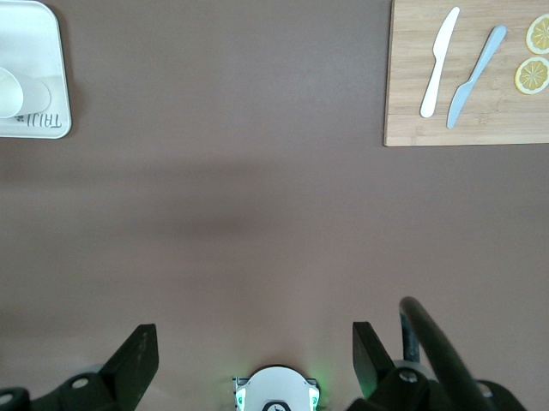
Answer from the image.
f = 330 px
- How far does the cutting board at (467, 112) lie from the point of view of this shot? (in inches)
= 22.8
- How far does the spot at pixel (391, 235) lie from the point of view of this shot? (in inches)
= 25.6
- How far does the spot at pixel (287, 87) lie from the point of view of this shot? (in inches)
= 22.8
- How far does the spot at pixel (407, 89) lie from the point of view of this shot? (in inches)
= 22.4
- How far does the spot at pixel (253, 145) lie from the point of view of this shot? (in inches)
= 23.9
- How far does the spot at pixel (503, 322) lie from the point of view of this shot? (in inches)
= 27.6
